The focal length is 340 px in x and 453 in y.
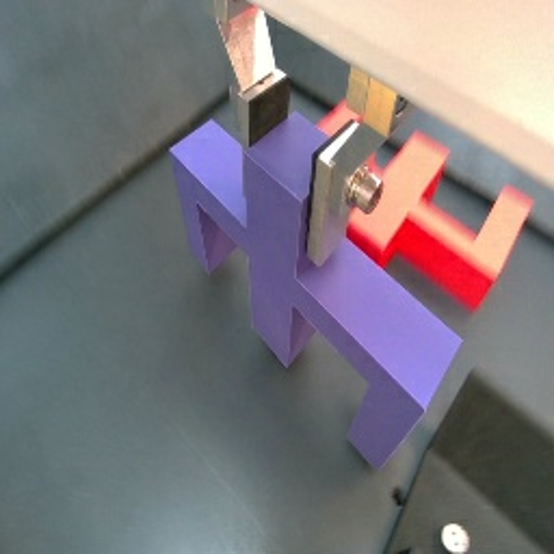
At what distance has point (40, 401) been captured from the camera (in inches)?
8.01

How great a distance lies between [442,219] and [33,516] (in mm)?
278

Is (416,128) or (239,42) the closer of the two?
(239,42)

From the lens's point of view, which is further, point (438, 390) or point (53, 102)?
point (53, 102)

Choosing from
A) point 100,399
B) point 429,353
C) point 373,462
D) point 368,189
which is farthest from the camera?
point 100,399

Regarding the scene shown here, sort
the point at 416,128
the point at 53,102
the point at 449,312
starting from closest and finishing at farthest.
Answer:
the point at 449,312 → the point at 53,102 → the point at 416,128

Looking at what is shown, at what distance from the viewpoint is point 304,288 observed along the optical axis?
0.14 meters

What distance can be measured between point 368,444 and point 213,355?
0.10 metres

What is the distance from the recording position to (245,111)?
0.411ft

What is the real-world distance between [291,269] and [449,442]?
4.60 inches

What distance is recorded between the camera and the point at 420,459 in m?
0.19

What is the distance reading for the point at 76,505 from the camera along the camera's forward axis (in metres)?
0.18

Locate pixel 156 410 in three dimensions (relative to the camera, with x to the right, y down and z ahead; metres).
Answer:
(-0.068, 0.059, 0.202)

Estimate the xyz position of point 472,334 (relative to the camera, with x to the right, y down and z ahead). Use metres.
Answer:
(0.136, 0.028, 0.226)

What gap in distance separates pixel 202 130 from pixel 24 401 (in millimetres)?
162

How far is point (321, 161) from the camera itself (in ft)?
0.35

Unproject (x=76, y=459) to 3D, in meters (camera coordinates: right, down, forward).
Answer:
(-0.108, 0.076, 0.188)

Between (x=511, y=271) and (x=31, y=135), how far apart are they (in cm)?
36.4

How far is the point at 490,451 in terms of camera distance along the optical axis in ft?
0.56

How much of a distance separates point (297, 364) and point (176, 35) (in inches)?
10.03

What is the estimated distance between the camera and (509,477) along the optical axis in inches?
6.58

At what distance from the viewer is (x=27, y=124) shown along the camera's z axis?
245 millimetres
